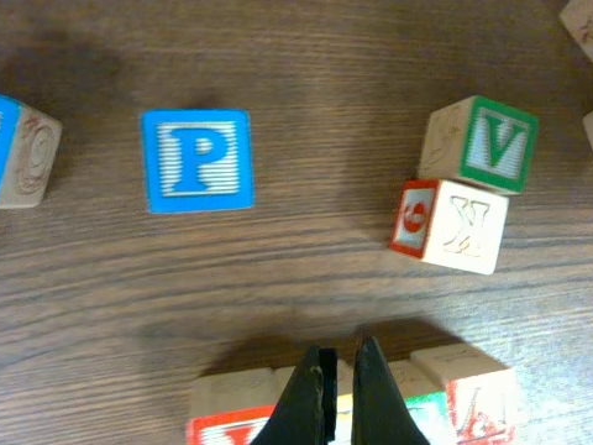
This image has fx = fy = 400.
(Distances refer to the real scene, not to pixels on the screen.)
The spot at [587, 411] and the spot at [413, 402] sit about 125 millimetres from each other.
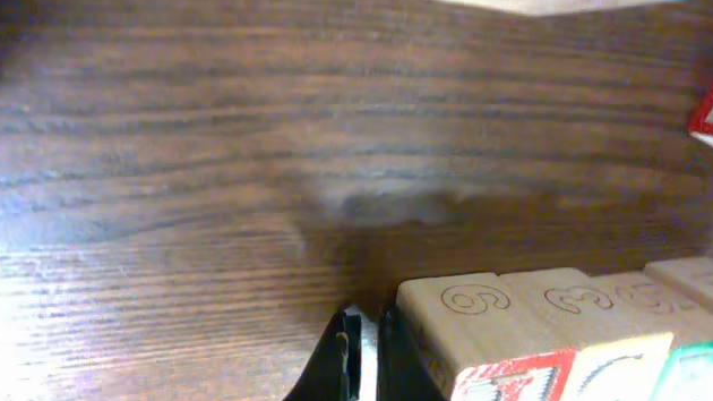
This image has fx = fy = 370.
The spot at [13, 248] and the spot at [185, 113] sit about 42 millimetres from each other.
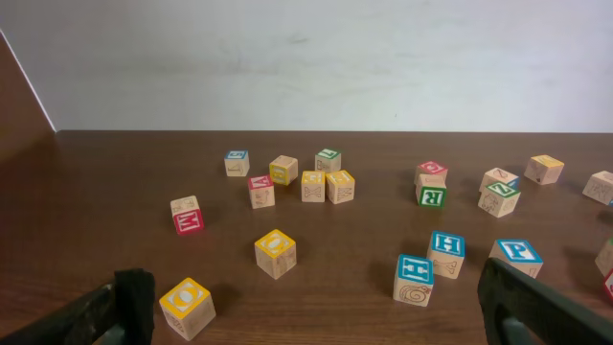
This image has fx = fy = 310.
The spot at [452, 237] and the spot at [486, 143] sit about 339 millimetres from each other.
